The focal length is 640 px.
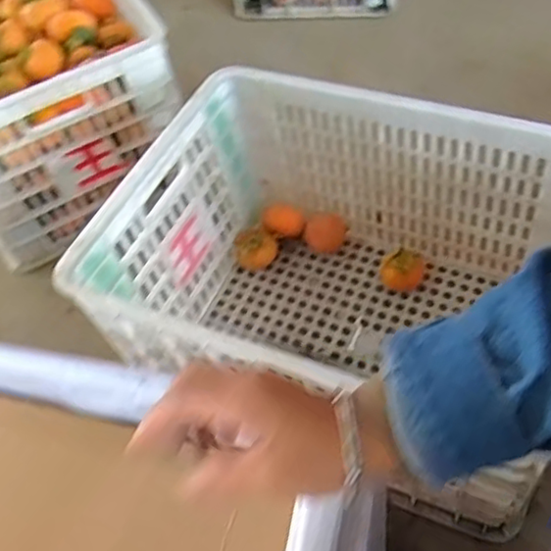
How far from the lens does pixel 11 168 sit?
2.750 feet

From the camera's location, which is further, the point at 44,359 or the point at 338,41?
the point at 338,41

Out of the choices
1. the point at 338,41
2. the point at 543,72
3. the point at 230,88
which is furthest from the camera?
the point at 338,41

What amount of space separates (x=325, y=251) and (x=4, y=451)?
45.2 centimetres

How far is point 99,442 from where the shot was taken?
611 mm

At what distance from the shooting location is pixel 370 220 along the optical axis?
0.85 metres

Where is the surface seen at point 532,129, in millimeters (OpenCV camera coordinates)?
(263, -149, 619)

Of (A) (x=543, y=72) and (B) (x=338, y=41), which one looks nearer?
(A) (x=543, y=72)

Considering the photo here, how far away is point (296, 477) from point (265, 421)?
0.03 metres

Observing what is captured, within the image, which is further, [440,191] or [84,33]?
[84,33]

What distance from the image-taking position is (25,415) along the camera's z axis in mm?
650

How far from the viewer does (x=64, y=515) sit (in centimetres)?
58.7

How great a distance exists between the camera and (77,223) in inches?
37.37

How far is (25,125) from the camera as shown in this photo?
808mm

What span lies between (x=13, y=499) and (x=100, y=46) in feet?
1.96

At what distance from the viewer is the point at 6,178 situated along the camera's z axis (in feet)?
2.77

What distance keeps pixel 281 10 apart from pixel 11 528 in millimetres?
973

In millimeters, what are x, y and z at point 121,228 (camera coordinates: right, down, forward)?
(-156, -49, 666)

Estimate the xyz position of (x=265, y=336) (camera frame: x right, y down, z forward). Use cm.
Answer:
(-1.2, 7.8, 83.7)

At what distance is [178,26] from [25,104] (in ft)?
1.82

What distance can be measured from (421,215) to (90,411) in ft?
1.46

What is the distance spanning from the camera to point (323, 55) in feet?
4.11

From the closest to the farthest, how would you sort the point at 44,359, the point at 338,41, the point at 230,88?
the point at 44,359
the point at 230,88
the point at 338,41
